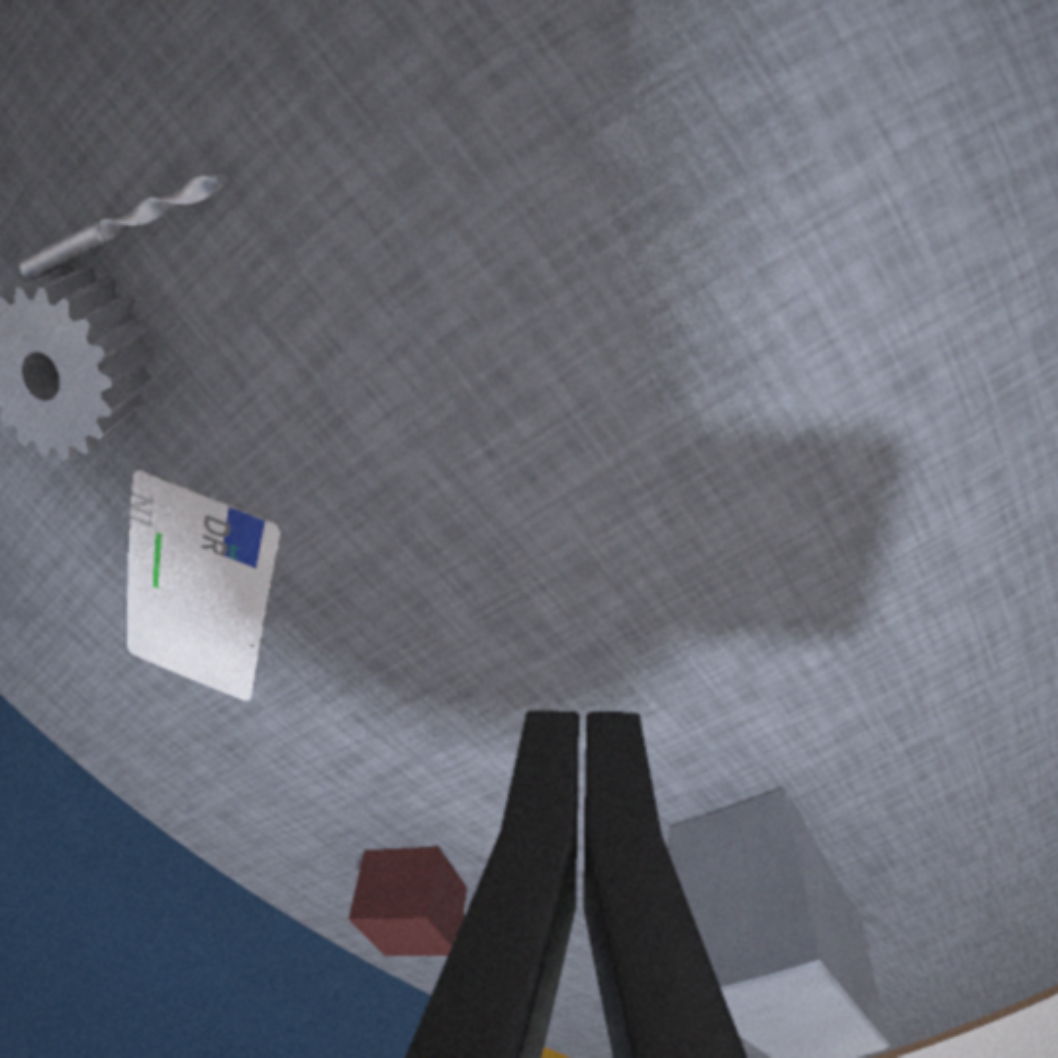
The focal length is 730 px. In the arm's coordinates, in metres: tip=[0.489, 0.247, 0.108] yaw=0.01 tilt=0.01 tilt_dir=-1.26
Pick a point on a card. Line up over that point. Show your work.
Card: pixel (196, 584)
Spot straight below the gripper: (586, 471)
Gap right in the picture ~ -0.131 m
Gap up in the picture ~ -0.044 m
Picture right, in the arm's axes = (cos(yaw), sin(yaw)) = (cos(0.01), sin(0.01)) = (1.000, 0.010)
Picture up, in the arm's axes = (-sin(yaw), cos(yaw)) = (-0.010, 1.000)
Move = gap right * picture right + gap up * picture up = -0.131 * (1.000, 0.010) + (-0.044) * (-0.010, 1.000) = (-0.131, -0.045) m
Target = tip + move = (0.489, 0.247) + (-0.131, -0.045) = (0.358, 0.202) m
Distance to move = sqrt((-0.131)**2 + (-0.045)**2) = 0.139 m
Lined up before the move (within 0.02 m)? 0.139 >= 0.02, so no
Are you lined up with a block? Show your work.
Block: pixel (778, 931)
Spot straight below the gripper: (586, 471)
Gap right in the picture ~ 0.071 m
Gap up in the picture ~ -0.146 m
Picture right, in the arm's axes = (cos(yaw), sin(yaw)) = (cos(0.01), sin(0.01)) = (1.000, 0.010)
Picture up, in the arm's axes = (-sin(yaw), cos(yaw)) = (-0.010, 1.000)
Move = gap right * picture right + gap up * picture up = 0.071 * (1.000, 0.010) + (-0.146) * (-0.010, 1.000) = (0.072, -0.145) m
Target = tip + move = (0.489, 0.247) + (0.072, -0.145) = (0.561, 0.102) m
Distance to move = sqrt(0.072**2 + (-0.145)**2) = 0.162 m
Lined up (within 0.02 m)? 0.162 >= 0.02, so no
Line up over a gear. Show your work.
Gear: pixel (81, 351)
Spot straight below the gripper: (586, 471)
Gap right in the picture ~ -0.134 m
Gap up in the picture ~ 0.048 m
Picture right, in the arm's axes = (cos(yaw), sin(yaw)) = (cos(0.01), sin(0.01)) = (1.000, 0.010)
Picture up, in the arm's axes = (-sin(yaw), cos(yaw)) = (-0.010, 1.000)
Move = gap right * picture right + gap up * picture up = -0.134 * (1.000, 0.010) + 0.048 * (-0.010, 1.000) = (-0.134, 0.047) m
Target = tip + move = (0.489, 0.247) + (-0.134, 0.047) = (0.355, 0.294) m
Distance to move = sqrt((-0.134)**2 + 0.047**2) = 0.142 m
Lined up before the move (within 0.02 m)? 0.142 >= 0.02, so no
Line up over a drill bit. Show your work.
Drill bit: pixel (116, 226)
Spot straight below the gripper: (586, 471)
Gap right in the picture ~ -0.127 m
Gap up in the picture ~ 0.078 m
Picture right, in the arm's axes = (cos(yaw), sin(yaw)) = (cos(0.01), sin(0.01)) = (1.000, 0.010)
Picture up, in the arm's axes = (-sin(yaw), cos(yaw)) = (-0.010, 1.000)
Move = gap right * picture right + gap up * picture up = -0.127 * (1.000, 0.010) + 0.078 * (-0.010, 1.000) = (-0.128, 0.077) m
Target = tip + move = (0.489, 0.247) + (-0.128, 0.077) = (0.361, 0.324) m
Distance to move = sqrt((-0.128)**2 + 0.077**2) = 0.149 m
Lined up before the move (within 0.02 m)? 0.149 >= 0.02, so no
